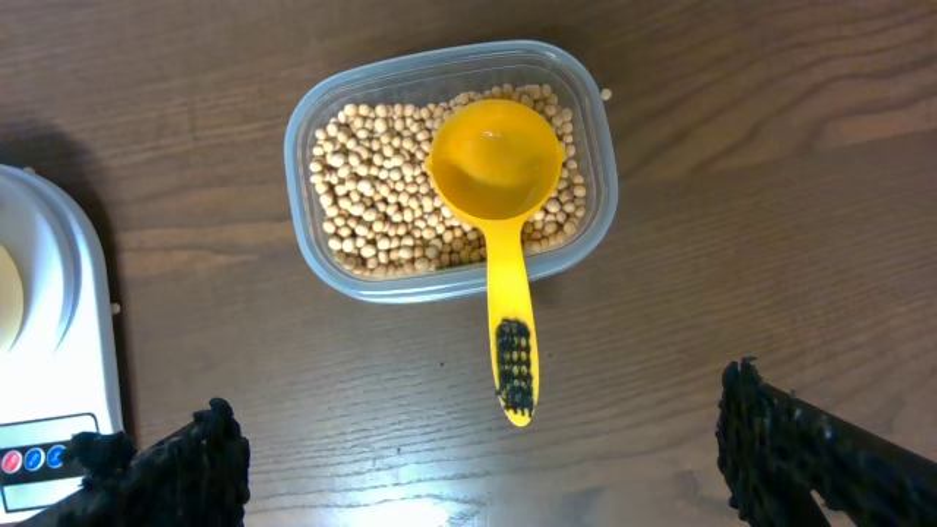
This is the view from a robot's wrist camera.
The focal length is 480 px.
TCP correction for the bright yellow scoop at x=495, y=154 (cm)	right by 1.6, up by 1.9
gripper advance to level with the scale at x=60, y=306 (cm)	16.6
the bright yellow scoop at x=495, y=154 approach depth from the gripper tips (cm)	17.8
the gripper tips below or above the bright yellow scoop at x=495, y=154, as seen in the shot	below
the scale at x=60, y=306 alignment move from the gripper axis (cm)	left by 23.7, down by 6.7
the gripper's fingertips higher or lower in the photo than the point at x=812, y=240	lower
